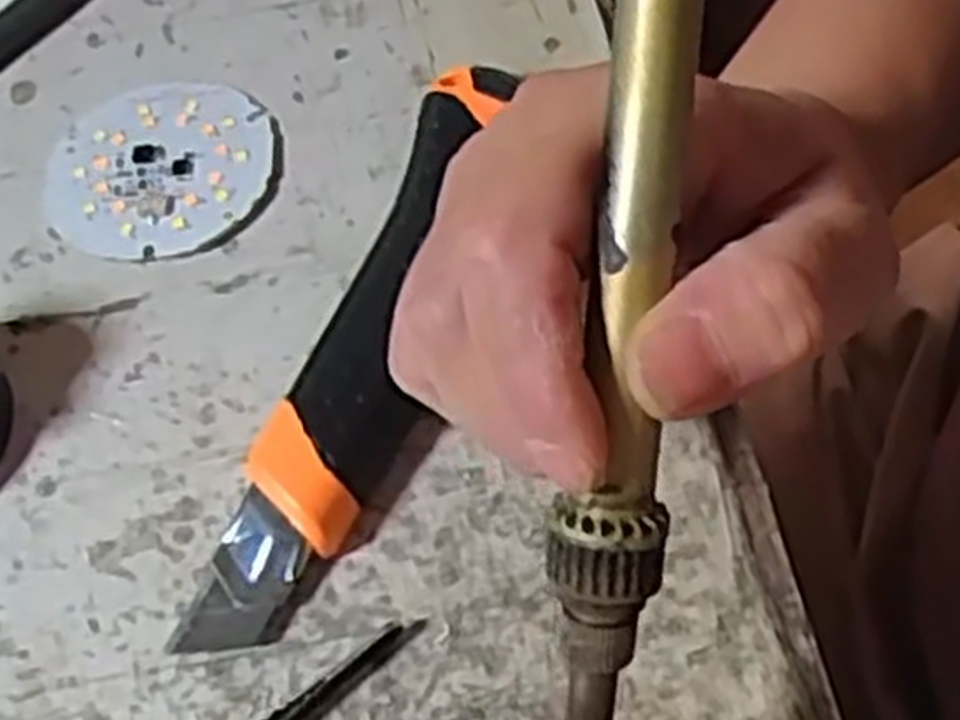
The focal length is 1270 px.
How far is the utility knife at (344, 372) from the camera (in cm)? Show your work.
Edges: (513, 75), (223, 652)
True size parallel to the image plane ≈ 15.3 cm
Size in pixels = √((513 − 223)² + (652 − 75)²) = 646 px
Distance from the camera = focal length × true size ÷ size in pixels = 1270 × 15.3 ÷ 646 = 30.1 cm
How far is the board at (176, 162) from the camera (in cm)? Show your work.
Edges: (46, 172), (278, 172)
True size parallel to the image plane ≈ 6.3 cm
Size in pixels = 278 − 46 = 232 px
Distance from the camera = focal length × true size ÷ size in pixels = 1270 × 6.3 ÷ 232 = 34.5 cm
